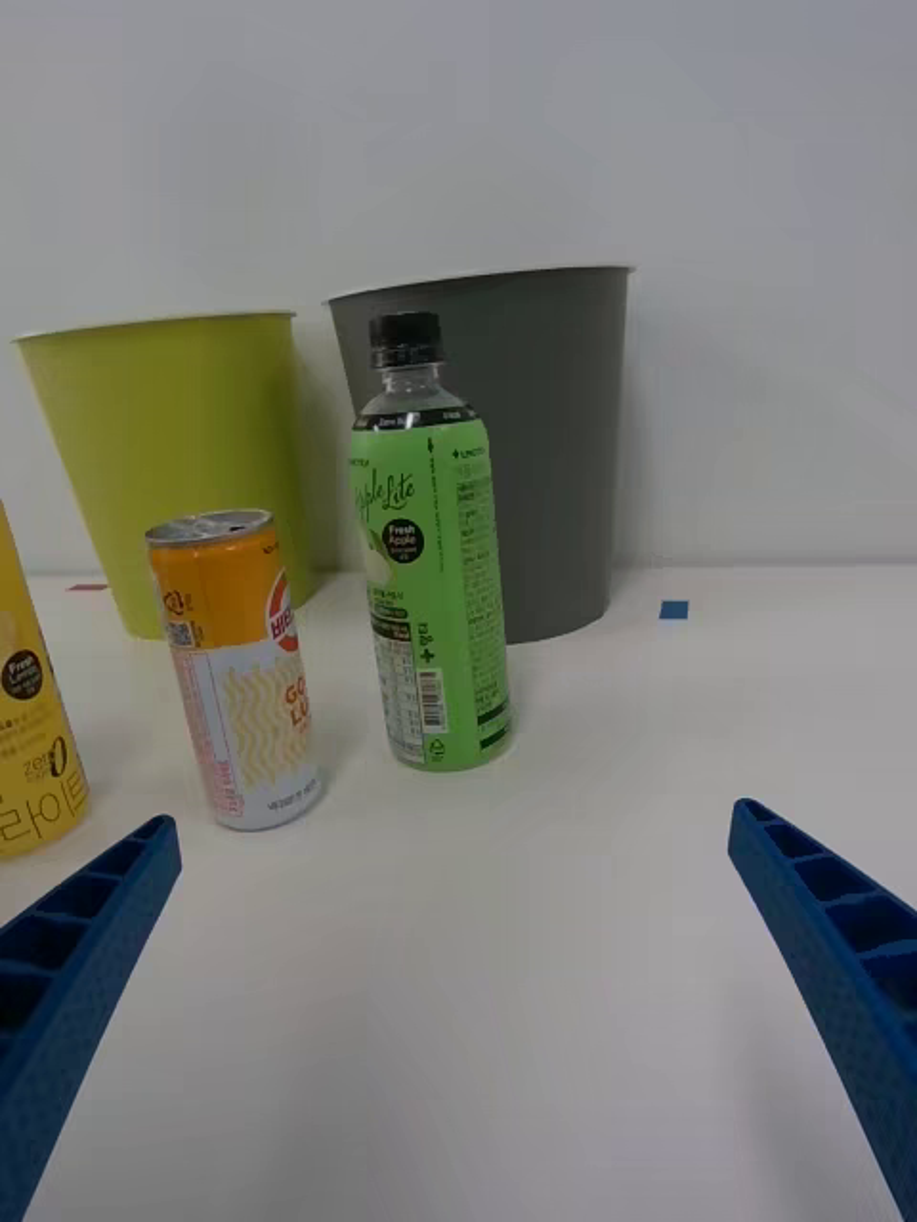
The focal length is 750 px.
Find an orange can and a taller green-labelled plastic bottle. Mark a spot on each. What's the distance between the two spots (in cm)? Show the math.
Orange can: at (237, 665), depth ≈ 30.2 cm
Taller green-labelled plastic bottle: at (434, 556), depth ≈ 32.3 cm
Offset in the image plane ≈ 9.1 cm
Depth offset = 32.3 - 30.2 = 2.1 cm
Total distance = sqrt(offset in the image plane^2 + depth offset^2) = sqrt(9.1^2 + 2.1^2) = 9.3 cm
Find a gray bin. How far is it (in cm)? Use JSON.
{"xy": [528, 442], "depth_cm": 45.3}
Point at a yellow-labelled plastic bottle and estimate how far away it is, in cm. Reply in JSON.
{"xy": [31, 726], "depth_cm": 32.1}
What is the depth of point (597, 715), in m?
0.401
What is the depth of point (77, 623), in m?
0.644
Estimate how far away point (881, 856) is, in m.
0.277
